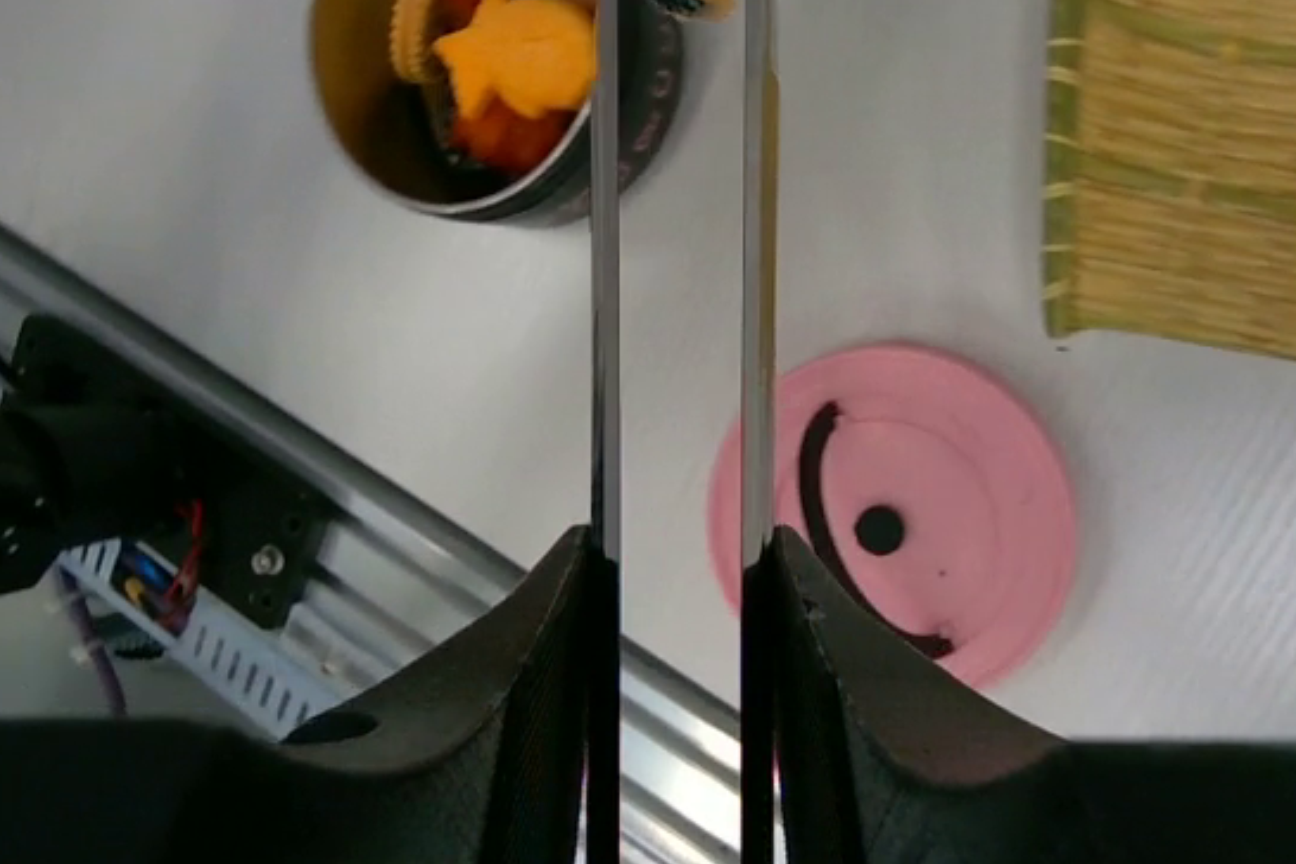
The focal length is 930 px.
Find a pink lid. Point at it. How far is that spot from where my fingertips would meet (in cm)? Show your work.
Where the fingertips would meet: pixel (681, 538), depth ≈ 14.9 cm
Pink lid: pixel (945, 509), depth ≈ 30.1 cm
Ahead = object depth - fingertip depth = 30.1 - 14.9 = 15.2 cm
Right of the fingertips ≈ 8.2 cm
Down from the fingertips ≈ 1.1 cm
Total distance = √(ahead² + right² + down²) = √(15.2² + 8.2² + 1.1²) = 17.3 cm
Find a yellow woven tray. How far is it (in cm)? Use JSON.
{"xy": [1256, 48], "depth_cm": 26.4}
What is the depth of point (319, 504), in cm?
40.2
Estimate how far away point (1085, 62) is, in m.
0.26
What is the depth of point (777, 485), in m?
0.32
